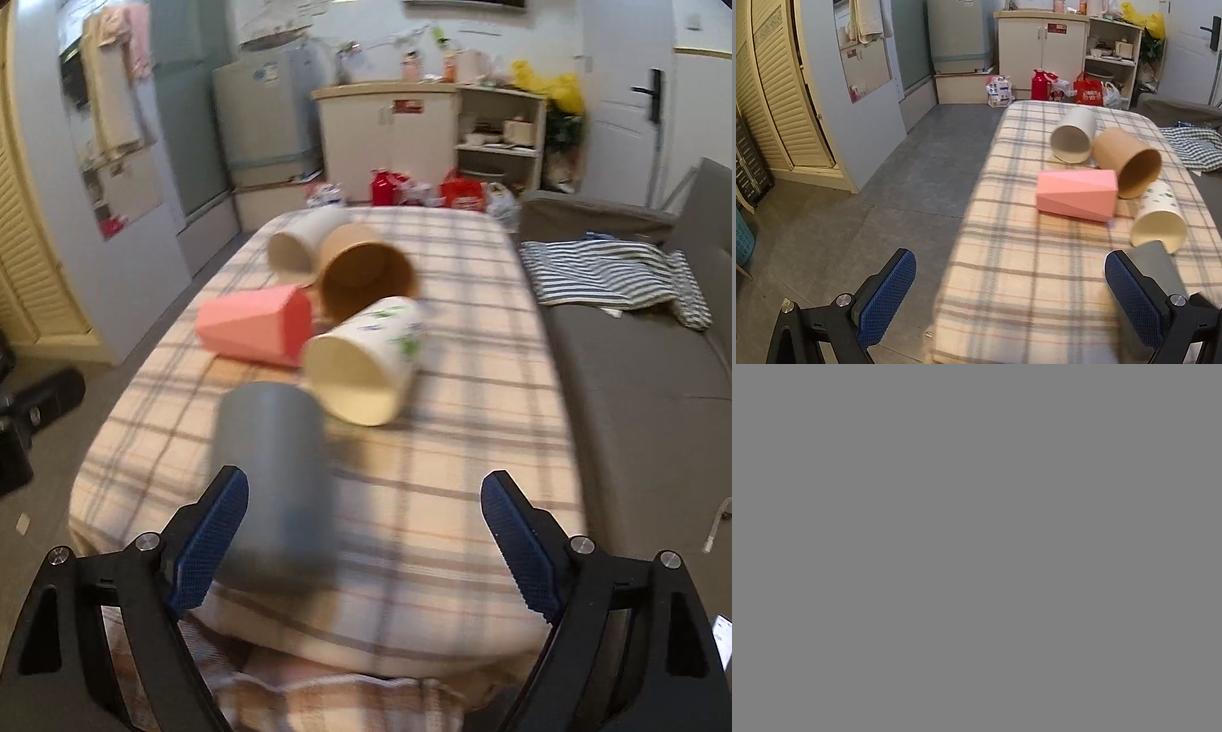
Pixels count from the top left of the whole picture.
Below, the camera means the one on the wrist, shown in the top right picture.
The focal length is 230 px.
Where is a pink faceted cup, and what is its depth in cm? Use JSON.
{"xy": [1076, 195], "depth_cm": 25.6}
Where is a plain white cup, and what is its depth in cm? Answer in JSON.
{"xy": [1075, 145], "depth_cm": 36.6}
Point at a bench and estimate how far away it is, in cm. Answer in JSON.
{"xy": [1026, 289], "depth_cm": 21.9}
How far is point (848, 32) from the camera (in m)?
0.735
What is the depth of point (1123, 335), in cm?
17.1
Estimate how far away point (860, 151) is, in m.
1.045
